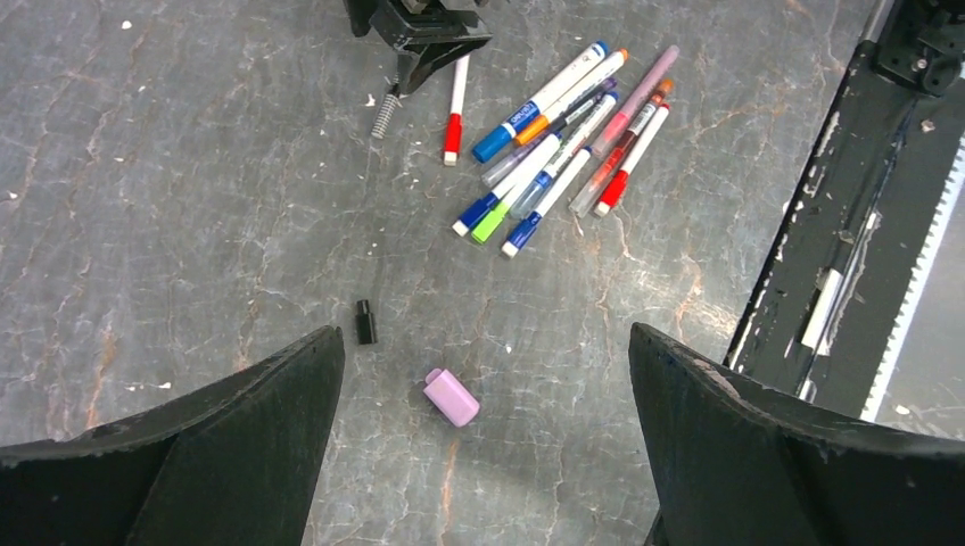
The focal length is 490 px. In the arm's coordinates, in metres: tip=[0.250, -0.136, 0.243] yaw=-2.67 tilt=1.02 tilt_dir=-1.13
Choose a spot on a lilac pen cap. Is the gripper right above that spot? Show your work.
Lilac pen cap: pixel (447, 393)
Going straight down, the gripper lands at: (474, 339)
Gap right in the image ~ -0.021 m
Gap up in the image ~ -0.039 m
Image right, in the arm's axes = (cos(yaw), sin(yaw)) = (cos(-2.67), sin(-2.67)) = (-0.891, -0.454)
Image up, in the arm's axes = (-sin(yaw), cos(yaw)) = (0.454, -0.891)
Move = gap right * image right + gap up * image up = -0.021 * (-0.891, -0.454) + (-0.039) * (0.454, -0.891) = (0.001, 0.044) m
Target = tip + move = (0.250, -0.136) + (0.001, 0.044) = (0.251, -0.092) m
Distance to move = sqrt(0.001**2 + 0.044**2) = 0.044 m
Lined up (within 0.02 m)? 0.044 >= 0.02, so no
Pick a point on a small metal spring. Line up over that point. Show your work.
Small metal spring: pixel (390, 101)
Going straight down, the gripper lands at: (474, 339)
Gap right in the image ~ -0.066 m
Gap up in the image ~ 0.187 m
Image right, in the arm's axes = (cos(yaw), sin(yaw)) = (cos(-2.67), sin(-2.67)) = (-0.891, -0.454)
Image up, in the arm's axes = (-sin(yaw), cos(yaw)) = (0.454, -0.891)
Move = gap right * image right + gap up * image up = -0.066 * (-0.891, -0.454) + 0.187 * (0.454, -0.891) = (0.144, -0.137) m
Target = tip + move = (0.250, -0.136) + (0.144, -0.137) = (0.394, -0.273) m
Distance to move = sqrt(0.144**2 + (-0.137)**2) = 0.199 m
Already lined up (within 0.02 m)? 0.199 >= 0.02, so no
